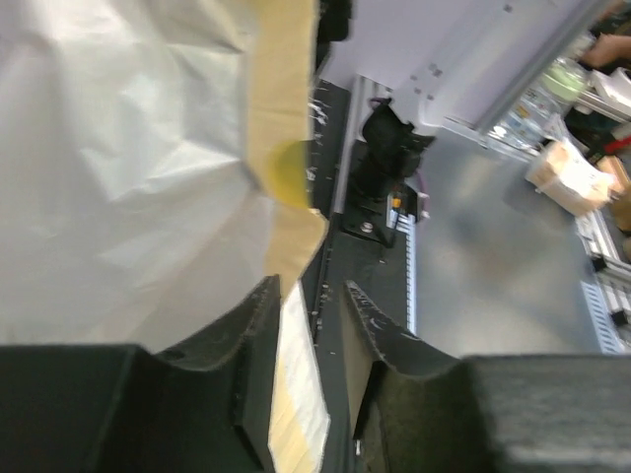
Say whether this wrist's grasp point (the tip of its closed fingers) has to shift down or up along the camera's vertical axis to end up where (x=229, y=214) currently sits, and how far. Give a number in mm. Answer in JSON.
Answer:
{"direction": "up", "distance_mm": 30}

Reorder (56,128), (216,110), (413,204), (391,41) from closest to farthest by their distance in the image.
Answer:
(56,128) → (216,110) → (413,204) → (391,41)

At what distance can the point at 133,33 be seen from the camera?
4.83 inches

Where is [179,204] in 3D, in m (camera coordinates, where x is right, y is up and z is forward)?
(-0.054, 0.014, 0.151)

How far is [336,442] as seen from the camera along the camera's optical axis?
38.6cm

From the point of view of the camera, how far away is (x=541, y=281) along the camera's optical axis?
63.3 cm

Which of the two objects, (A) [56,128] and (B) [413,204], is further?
(B) [413,204]

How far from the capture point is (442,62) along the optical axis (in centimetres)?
42.8

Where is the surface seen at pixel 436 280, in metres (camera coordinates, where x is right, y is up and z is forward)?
(0.172, -0.058, 0.553)

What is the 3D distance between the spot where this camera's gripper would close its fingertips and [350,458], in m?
0.30

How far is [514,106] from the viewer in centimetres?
78.1

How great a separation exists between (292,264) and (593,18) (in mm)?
775

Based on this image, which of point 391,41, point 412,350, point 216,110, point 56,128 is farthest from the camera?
point 391,41

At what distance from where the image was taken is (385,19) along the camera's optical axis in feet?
2.30

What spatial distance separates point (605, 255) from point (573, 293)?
12.9 centimetres

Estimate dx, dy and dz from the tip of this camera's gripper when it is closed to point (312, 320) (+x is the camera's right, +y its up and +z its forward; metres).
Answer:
(-0.004, -0.076, 0.306)

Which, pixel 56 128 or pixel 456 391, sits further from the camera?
pixel 56 128

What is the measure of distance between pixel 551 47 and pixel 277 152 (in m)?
0.76

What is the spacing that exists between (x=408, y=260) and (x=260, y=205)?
1.396 ft

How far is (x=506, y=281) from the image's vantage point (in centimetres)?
60.2

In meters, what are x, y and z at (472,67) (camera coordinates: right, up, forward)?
(0.169, 0.188, 0.414)

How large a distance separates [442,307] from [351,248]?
14.9cm

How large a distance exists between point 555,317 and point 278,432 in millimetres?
541

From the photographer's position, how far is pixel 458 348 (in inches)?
19.72

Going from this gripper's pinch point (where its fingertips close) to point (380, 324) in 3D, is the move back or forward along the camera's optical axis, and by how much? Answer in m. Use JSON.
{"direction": "back", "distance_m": 0.050}

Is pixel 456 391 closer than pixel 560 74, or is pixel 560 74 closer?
pixel 456 391

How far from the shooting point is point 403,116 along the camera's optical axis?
0.47 m
